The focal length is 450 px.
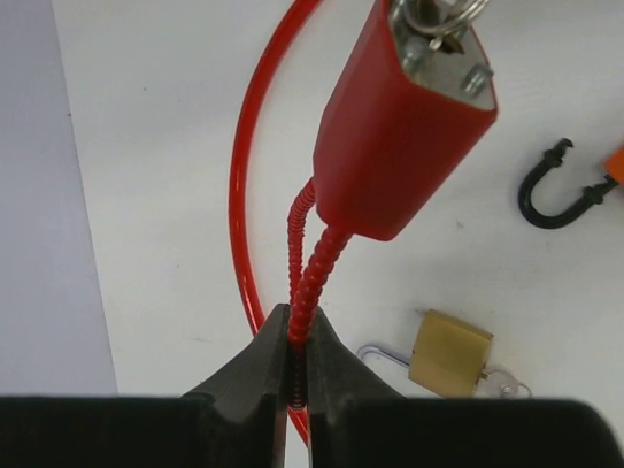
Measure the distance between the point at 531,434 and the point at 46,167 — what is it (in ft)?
1.952

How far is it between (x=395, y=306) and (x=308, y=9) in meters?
0.203

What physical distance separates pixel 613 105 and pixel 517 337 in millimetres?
125

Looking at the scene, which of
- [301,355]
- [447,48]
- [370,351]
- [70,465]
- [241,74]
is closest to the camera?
[70,465]

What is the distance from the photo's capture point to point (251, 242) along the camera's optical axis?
0.370 m

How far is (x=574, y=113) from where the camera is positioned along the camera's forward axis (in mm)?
216

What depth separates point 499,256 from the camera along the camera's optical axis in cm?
24.6

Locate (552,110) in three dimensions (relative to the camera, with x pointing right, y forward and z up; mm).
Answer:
(118, 221, 60)

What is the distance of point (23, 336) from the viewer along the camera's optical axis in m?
0.489

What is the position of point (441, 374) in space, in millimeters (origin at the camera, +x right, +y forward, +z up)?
(77, 260, -83)

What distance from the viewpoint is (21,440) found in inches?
1.22

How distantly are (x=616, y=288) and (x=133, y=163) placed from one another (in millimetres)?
429

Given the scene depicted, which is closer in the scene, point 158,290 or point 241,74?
point 241,74

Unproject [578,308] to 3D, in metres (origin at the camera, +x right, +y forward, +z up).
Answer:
(0.135, 0.224, -0.038)

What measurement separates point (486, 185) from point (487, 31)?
79 mm

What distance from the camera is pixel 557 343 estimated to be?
23.2 centimetres

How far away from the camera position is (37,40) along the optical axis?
0.521m

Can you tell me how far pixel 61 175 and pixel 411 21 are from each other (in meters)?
0.564

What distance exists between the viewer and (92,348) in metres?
0.548

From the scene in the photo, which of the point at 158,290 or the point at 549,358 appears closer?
the point at 549,358

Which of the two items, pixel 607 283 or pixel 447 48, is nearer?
pixel 447 48

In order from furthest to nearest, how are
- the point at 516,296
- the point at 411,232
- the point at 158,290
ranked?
1. the point at 158,290
2. the point at 411,232
3. the point at 516,296

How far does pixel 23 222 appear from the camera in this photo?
49.7 cm
